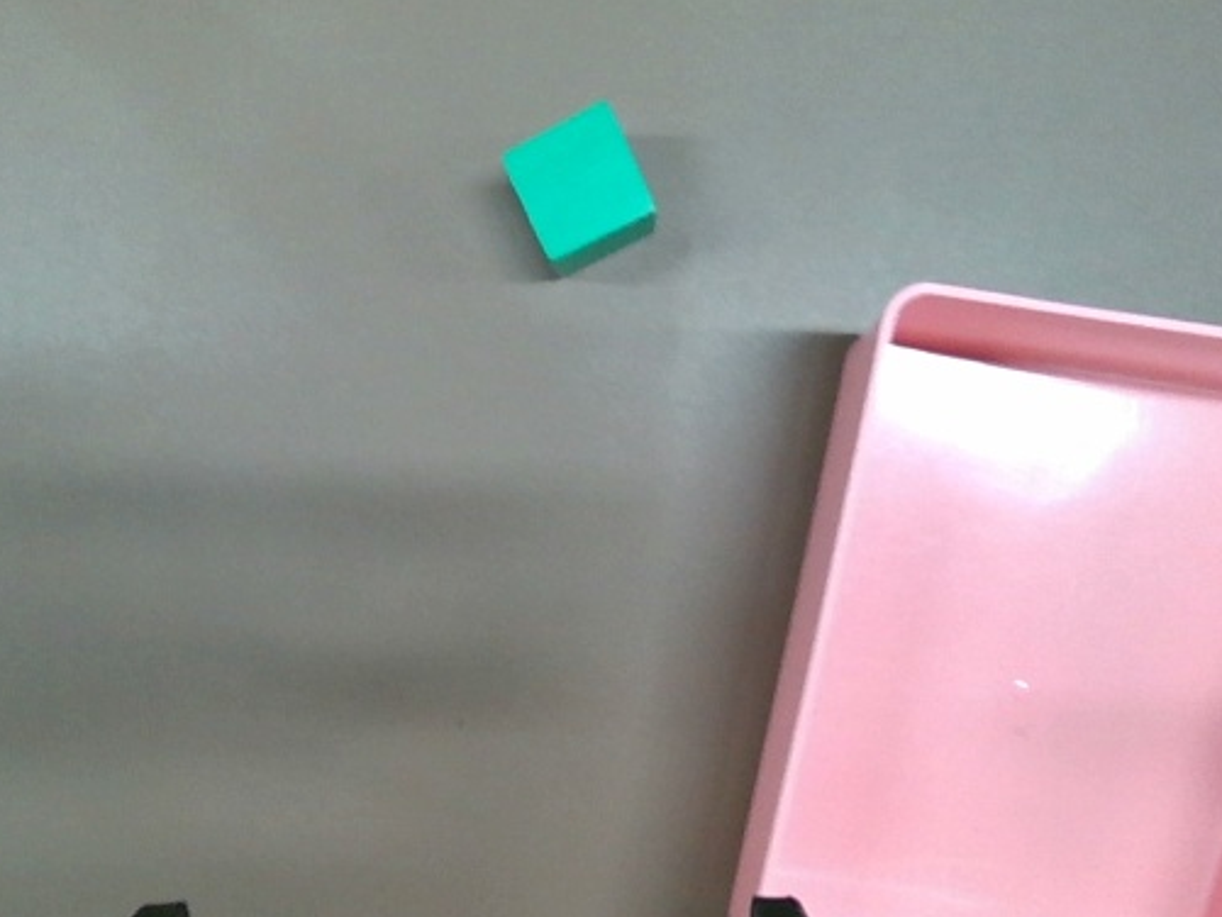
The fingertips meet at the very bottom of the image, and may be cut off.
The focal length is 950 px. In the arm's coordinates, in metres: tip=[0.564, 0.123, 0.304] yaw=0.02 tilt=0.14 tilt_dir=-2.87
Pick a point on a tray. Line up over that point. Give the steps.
Tray: pixel (1040, 715)
Going straight down, the gripper lands at: (591, 598)
Error right in the picture ≈ 0.213 m
Error up in the picture ≈ -0.054 m
Picture right, in the arm's axes = (cos(yaw), sin(yaw)) = (cos(0.02), sin(0.02)) = (1.000, 0.020)
Picture up, in the arm's axes = (-sin(yaw), cos(yaw)) = (-0.020, 1.000)
Move = error right × picture right + error up × picture up = 0.213 × (1.000, 0.020) + (-0.054) × (-0.020, 1.000) = (0.214, -0.050) m
Target = tip + move = (0.564, 0.123) + (0.214, -0.050) = (0.778, 0.073) m
Distance to move = √(0.214² + (-0.050)²) = 0.220 m
Already lined up (within 0.02 m)? 0.220 ≥ 0.02, so no
